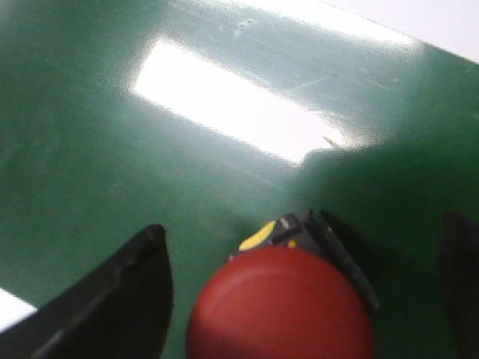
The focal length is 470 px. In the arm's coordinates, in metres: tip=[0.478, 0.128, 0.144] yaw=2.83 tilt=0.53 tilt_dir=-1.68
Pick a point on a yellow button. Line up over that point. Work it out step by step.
Yellow button: at (261, 234)
Going straight down, the gripper lands at: (310, 256)
Offset right in the image ≈ -0.016 m
Offset up in the image ≈ 0.004 m
Image right, in the arm's axes = (cos(yaw), sin(yaw)) = (cos(2.83), sin(2.83)) = (-0.952, 0.307)
Image up, in the arm's axes = (-sin(yaw), cos(yaw)) = (-0.307, -0.952)
Move = offset right × image right + offset up × image up = -0.016 × (-0.952, 0.307) + 0.004 × (-0.307, -0.952) = (0.014, -0.009) m
Target = tip + move = (0.478, 0.128) + (0.014, -0.009) = (0.492, 0.119) m
Length of the move = √(0.014² + (-0.009)²) = 0.017 m
Lined up before moving (within 0.02 m)? 0.017 < 0.02, so yes
